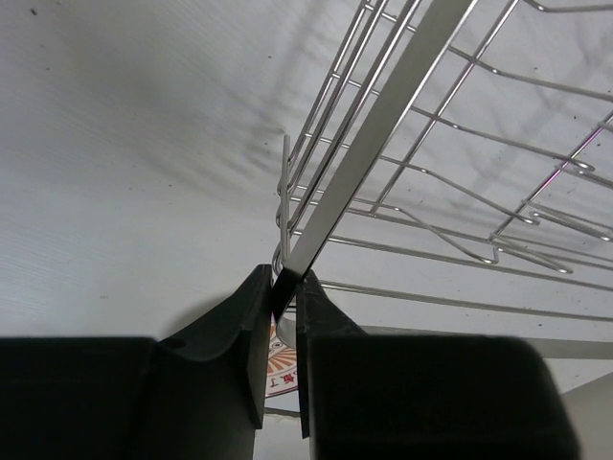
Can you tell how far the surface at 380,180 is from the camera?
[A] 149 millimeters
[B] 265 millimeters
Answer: B
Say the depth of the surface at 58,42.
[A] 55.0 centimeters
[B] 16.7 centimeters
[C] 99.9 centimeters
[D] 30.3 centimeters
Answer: B
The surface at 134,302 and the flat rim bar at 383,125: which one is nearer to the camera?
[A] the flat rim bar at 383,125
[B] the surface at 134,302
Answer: A
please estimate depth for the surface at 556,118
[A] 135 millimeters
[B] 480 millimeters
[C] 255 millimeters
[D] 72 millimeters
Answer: C
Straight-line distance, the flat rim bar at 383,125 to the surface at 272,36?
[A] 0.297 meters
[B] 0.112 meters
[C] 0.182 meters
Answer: B
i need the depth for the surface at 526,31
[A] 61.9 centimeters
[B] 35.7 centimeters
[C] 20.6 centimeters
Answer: C
